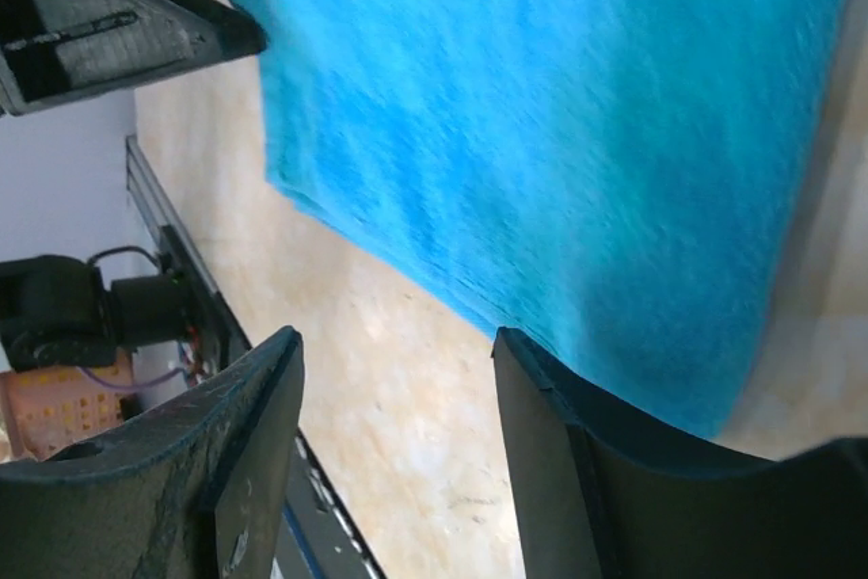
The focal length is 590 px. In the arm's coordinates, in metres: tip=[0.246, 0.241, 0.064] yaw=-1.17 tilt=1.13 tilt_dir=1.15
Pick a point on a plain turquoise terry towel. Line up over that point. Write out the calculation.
Plain turquoise terry towel: at (543, 87)
Where the gripper would land: (526, 315)
Offset right in the image ≈ 0.007 m
Offset up in the image ≈ 0.064 m
Image right, in the arm's axes = (cos(yaw), sin(yaw)) = (cos(-1.17), sin(-1.17)) = (0.390, -0.921)
Image up, in the arm's axes = (-sin(yaw), cos(yaw)) = (0.921, 0.390)
Move = offset right × image right + offset up × image up = 0.007 × (0.390, -0.921) + 0.064 × (0.921, 0.390) = (0.062, 0.019) m
Target = tip + move = (0.246, 0.241) + (0.062, 0.019) = (0.308, 0.260) m
Distance to move = √(0.062² + 0.019²) = 0.065 m
Lined up before the move (within 0.02 m)? 0.065 ≥ 0.02, so no
